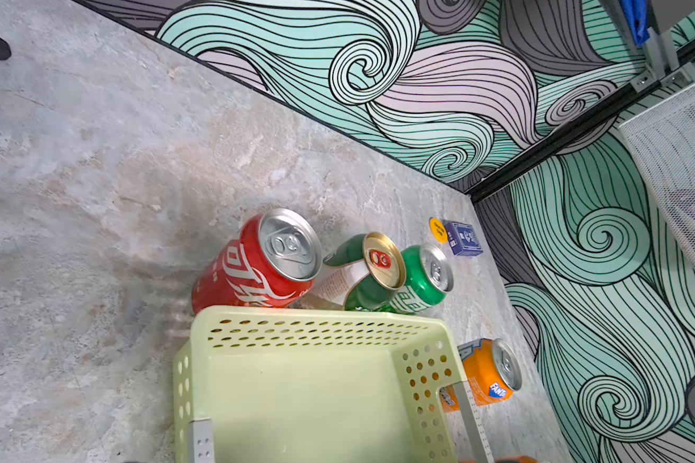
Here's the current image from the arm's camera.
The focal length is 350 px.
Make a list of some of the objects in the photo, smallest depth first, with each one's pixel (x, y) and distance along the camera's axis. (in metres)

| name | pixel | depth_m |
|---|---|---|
| red soda can | [276, 258] | 0.241 |
| green soda can | [366, 271] | 0.306 |
| green soda can | [430, 275] | 0.358 |
| orange soda can | [493, 374] | 0.366 |
| small blue box | [463, 240] | 0.689 |

